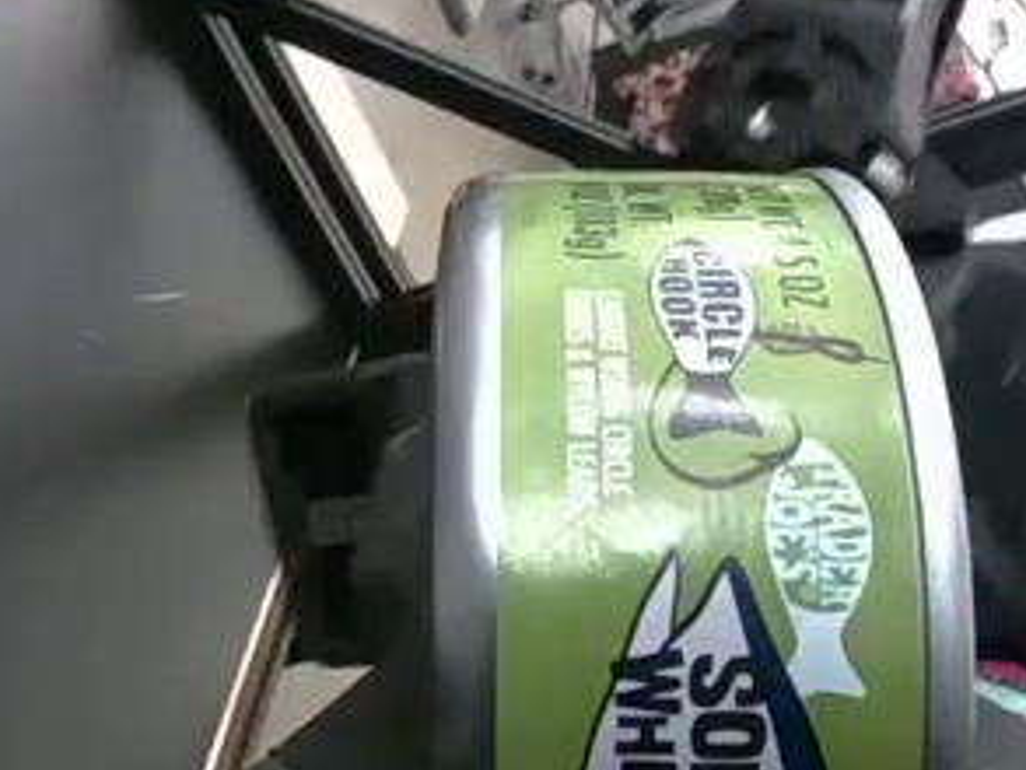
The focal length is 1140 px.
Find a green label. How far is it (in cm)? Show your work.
Location: (709, 638)
Endpoints: (498, 626), (922, 626)
Size in pixels = 922 - 498 = 424 px
True size: about 2.8 cm
Distance = focal length * true size / size in pixels = 1140 * 2.8 / 424 = 7.5 cm
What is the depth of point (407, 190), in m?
0.786
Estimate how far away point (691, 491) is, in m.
0.076
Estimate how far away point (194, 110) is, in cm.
55.4
